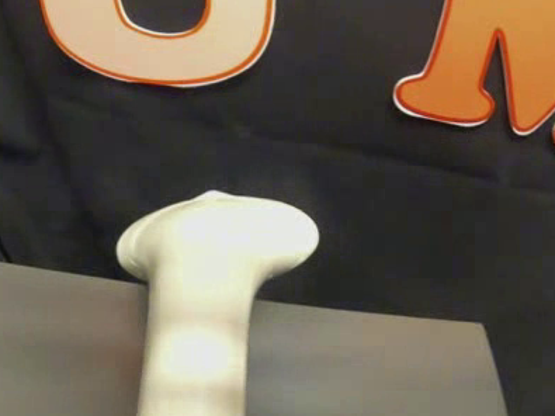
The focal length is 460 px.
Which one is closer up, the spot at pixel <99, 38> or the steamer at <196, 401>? The steamer at <196, 401>.
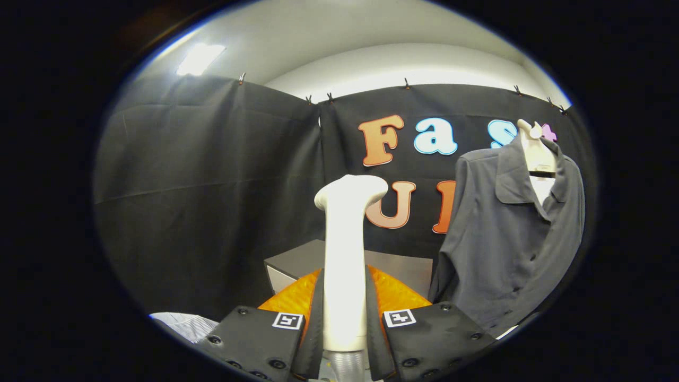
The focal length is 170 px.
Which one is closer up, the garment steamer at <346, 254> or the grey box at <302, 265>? The garment steamer.
